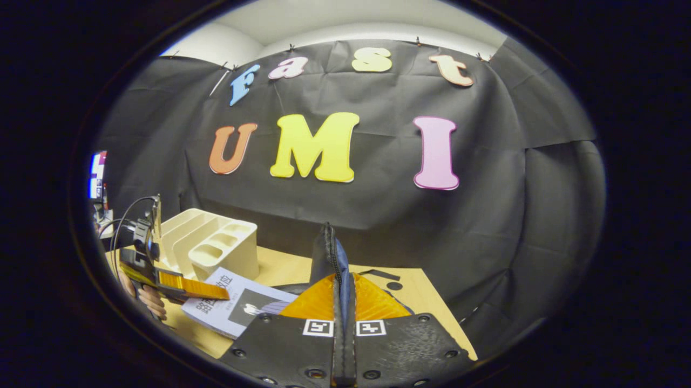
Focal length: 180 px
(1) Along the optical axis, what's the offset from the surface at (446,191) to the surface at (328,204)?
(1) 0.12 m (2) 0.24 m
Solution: (1) 0.12 m
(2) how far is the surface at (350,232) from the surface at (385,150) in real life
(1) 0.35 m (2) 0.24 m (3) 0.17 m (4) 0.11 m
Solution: (1) 0.35 m
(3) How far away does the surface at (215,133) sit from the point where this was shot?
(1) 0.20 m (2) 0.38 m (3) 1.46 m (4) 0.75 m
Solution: (4) 0.75 m
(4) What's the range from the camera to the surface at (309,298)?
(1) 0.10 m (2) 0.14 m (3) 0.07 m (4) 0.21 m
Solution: (1) 0.10 m
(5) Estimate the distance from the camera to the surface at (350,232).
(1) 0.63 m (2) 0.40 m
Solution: (1) 0.63 m
